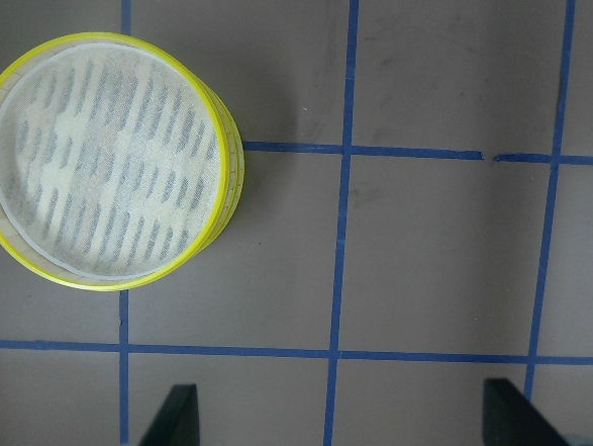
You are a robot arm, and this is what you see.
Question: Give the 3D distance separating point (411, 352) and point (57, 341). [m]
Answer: 0.414 meters

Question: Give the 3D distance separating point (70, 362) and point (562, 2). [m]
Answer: 0.685 meters

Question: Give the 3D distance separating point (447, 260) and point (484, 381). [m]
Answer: 0.158 meters

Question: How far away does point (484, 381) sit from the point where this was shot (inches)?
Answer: 22.0 inches

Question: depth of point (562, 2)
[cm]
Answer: 49.5 centimeters

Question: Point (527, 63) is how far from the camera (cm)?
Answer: 50.4 centimeters

